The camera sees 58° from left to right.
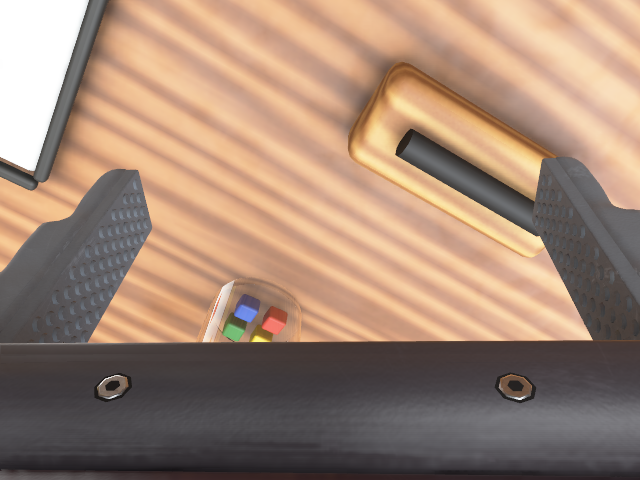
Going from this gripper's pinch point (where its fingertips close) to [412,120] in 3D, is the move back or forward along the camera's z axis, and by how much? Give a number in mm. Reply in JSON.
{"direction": "forward", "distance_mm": 125}

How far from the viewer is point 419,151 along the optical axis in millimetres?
281

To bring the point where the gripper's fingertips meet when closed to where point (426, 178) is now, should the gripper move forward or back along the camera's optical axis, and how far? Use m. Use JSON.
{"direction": "forward", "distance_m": 0.142}

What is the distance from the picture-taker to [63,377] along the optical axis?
0.075 metres

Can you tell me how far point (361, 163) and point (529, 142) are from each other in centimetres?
9.2

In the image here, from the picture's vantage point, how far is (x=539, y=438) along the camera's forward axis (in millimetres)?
63

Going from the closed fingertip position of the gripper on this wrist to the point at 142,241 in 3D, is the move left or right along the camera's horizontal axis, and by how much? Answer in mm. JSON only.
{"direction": "left", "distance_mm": 55}

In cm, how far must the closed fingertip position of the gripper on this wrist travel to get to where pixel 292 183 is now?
18.9

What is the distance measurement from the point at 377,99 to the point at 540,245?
0.412 ft

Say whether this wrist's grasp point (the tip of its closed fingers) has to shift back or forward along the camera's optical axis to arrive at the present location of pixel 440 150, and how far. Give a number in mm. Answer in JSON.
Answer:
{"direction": "forward", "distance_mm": 122}

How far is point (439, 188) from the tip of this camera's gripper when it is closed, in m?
0.157

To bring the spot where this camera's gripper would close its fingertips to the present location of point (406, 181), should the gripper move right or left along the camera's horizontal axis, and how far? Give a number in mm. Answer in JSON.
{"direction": "right", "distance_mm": 42}

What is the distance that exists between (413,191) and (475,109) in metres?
0.053

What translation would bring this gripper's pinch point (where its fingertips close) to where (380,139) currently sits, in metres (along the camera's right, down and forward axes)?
(0.026, -0.039, 0.131)

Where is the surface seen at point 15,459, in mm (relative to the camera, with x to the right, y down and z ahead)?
(-35, 25, 65)

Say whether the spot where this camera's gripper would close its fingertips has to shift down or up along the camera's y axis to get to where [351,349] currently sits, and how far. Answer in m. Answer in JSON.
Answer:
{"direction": "down", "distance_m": 0.028}

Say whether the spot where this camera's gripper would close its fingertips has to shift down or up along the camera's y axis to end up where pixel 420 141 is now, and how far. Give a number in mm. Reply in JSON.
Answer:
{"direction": "up", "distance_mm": 36}

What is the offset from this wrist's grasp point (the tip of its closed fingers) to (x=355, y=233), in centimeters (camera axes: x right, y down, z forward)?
(1.8, 0.9, 20.4)

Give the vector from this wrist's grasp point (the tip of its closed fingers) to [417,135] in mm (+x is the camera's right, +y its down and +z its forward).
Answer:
(43, -39, 119)

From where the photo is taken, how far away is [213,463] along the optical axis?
0.209 ft
